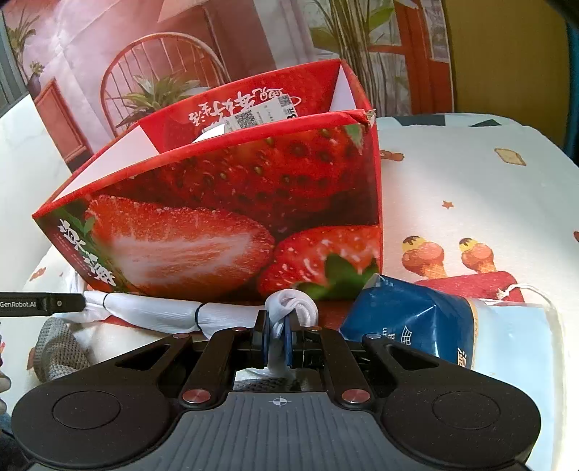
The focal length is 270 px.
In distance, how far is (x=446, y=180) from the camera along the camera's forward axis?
24.6 cm

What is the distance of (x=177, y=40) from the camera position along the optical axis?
0.45 meters

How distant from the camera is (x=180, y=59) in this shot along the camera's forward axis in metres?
0.49

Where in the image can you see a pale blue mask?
(514,344)

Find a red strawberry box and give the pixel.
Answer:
[232,217]

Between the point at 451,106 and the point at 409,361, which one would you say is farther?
the point at 451,106

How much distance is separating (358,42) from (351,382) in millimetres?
600

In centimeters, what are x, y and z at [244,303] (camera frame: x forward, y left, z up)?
(20.6, 2.6, -3.9)

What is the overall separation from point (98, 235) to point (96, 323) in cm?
12.2

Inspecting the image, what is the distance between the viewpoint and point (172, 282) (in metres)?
0.21

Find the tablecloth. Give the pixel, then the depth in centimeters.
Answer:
[470,174], 24.1 centimeters

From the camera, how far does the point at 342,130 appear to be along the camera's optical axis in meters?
0.10

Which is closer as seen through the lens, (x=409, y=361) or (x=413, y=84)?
(x=409, y=361)

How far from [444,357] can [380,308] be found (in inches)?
1.57

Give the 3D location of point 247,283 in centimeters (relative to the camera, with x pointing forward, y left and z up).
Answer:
(18.7, 2.1, -2.1)

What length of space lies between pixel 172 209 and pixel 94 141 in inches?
32.54

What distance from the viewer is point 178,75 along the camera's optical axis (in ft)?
1.70

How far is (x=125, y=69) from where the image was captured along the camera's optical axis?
50.0 centimetres

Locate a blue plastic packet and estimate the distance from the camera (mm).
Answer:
(402, 315), 113 mm

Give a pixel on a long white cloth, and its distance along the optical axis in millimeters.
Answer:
(159, 313), 179 millimeters

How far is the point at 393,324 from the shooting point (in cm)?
11.3

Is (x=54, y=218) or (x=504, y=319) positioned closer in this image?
(x=504, y=319)
